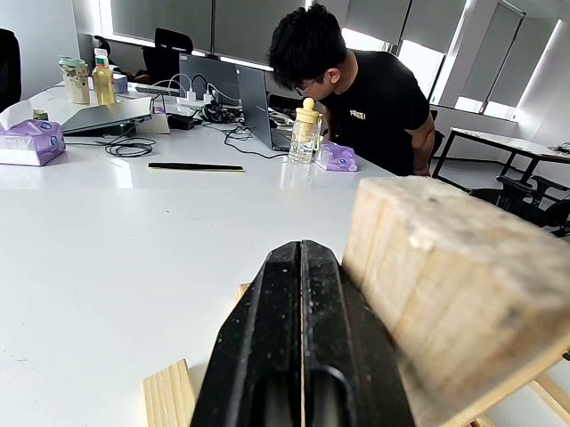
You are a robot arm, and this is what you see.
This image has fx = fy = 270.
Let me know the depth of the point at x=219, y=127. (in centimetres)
106.3 centimetres.
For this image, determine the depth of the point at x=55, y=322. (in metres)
0.252 metres.
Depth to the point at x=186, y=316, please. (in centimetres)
28.4 centimetres.
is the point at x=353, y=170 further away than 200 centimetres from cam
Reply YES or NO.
NO.
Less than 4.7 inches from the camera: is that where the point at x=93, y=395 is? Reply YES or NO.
NO.
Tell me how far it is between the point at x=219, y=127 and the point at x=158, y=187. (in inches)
24.4 inches.
